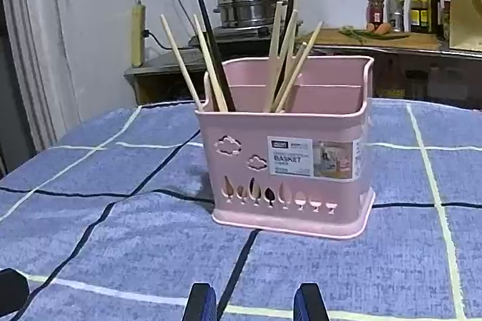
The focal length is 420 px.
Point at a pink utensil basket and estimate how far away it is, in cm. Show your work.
Position in the image: (293, 170)
Edge pixels: (204, 148), (365, 147)
Apparent span = sqrt((365 - 204)^2 + (148 - 147)^2) = 161 px
True span: about 14.1 cm
Distance from the camera = focal length * true span / apparent span = 420 * 14.1 / 161 = 36.8 cm
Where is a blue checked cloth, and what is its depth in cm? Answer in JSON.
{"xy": [474, 289], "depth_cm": 26.8}
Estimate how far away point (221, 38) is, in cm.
134.8
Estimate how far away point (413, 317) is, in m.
0.258
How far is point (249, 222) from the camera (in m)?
0.386
